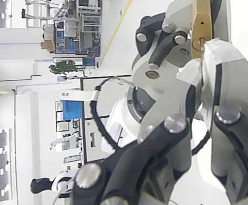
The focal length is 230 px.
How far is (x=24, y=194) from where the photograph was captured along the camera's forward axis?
673.6 centimetres

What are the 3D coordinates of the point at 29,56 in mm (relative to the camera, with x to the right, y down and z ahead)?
(-2033, -1035, 5656)

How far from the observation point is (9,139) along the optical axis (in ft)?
21.777

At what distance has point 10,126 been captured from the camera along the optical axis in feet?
21.827

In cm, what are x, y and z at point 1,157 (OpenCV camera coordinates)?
(-284.3, 125.6, 662.8)

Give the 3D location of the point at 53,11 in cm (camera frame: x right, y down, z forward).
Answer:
(-182.8, -237.3, 638.8)

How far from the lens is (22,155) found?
6657 mm

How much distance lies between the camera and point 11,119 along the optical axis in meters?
6.650

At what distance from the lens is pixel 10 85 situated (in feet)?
21.391

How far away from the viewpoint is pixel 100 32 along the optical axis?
6.371 meters

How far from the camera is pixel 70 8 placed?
5810mm

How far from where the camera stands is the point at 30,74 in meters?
6.571
